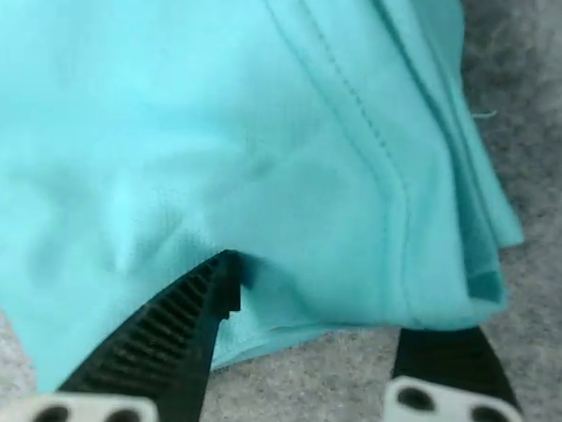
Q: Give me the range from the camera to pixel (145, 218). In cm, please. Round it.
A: Approximately 16 centimetres
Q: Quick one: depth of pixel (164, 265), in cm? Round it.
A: Approximately 16 centimetres
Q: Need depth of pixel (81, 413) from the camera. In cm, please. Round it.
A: Approximately 7 centimetres
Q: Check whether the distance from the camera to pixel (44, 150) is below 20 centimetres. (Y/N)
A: Y
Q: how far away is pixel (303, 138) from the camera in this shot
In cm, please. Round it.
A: Approximately 13 centimetres
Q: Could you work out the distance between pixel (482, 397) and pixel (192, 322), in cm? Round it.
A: Approximately 6 centimetres
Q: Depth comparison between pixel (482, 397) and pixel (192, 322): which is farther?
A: Pixel (192, 322)
